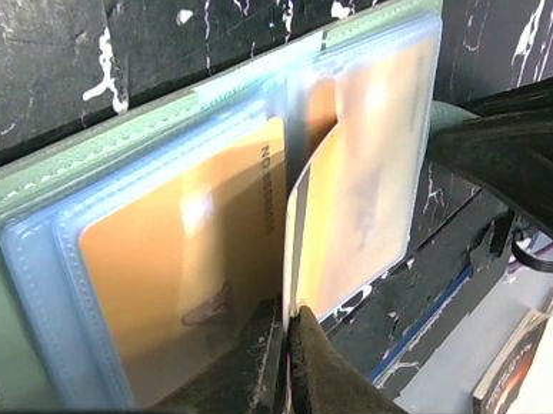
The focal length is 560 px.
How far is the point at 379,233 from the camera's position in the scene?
0.20 m

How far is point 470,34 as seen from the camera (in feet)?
0.69

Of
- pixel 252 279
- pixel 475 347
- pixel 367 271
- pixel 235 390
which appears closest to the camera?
pixel 235 390

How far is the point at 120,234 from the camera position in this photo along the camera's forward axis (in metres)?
0.10

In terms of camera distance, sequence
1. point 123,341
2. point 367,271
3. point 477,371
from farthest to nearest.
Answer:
point 477,371 > point 367,271 > point 123,341

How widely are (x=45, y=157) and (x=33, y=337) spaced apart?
0.106 ft

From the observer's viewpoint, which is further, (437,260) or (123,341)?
(437,260)

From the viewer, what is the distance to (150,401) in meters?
0.13

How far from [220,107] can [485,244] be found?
0.950 feet

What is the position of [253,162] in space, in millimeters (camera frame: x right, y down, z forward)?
(-5, -10, 125)

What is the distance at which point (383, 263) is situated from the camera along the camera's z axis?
20.7 cm

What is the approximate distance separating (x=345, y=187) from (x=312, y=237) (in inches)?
0.70

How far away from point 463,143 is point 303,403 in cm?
14.2

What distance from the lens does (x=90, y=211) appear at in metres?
0.10

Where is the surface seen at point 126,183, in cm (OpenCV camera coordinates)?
(-2.7, -0.4, 10.3)

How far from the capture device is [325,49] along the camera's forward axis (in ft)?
0.47

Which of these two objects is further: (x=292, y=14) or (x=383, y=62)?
(x=383, y=62)

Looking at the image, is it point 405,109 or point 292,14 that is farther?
point 405,109

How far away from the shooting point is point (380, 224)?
19.2 centimetres

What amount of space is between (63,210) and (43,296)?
16 millimetres

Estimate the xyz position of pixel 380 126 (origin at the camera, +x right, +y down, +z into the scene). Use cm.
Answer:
(3.1, -2.4, 16.7)

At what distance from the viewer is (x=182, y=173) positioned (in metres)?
0.11

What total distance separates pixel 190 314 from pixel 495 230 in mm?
300
